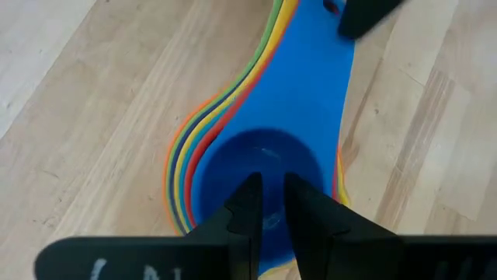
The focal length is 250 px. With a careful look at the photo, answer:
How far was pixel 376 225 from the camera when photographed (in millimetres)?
62

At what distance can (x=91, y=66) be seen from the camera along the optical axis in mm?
149

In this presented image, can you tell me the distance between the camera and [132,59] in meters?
0.155

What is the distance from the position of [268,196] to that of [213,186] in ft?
0.073

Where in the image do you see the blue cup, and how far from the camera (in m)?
(268, 166), 0.105 m

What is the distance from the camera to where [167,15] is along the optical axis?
0.530 feet

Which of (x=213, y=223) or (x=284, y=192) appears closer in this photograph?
(x=213, y=223)

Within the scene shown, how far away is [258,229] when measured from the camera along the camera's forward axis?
78 millimetres

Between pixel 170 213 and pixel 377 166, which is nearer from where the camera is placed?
pixel 170 213

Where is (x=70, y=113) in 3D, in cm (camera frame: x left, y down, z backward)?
(10.5, -1.7, -14.5)

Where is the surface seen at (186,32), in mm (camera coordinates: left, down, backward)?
(42, -72, -164)

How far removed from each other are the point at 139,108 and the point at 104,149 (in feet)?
0.102

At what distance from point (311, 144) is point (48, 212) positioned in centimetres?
14.7

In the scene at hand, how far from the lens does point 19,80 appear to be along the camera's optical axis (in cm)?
14.0

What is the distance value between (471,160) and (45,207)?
0.313m

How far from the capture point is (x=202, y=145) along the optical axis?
10.5cm

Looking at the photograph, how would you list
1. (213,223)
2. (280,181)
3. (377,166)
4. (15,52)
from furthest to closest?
(377,166)
(15,52)
(280,181)
(213,223)

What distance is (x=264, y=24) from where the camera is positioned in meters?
0.176
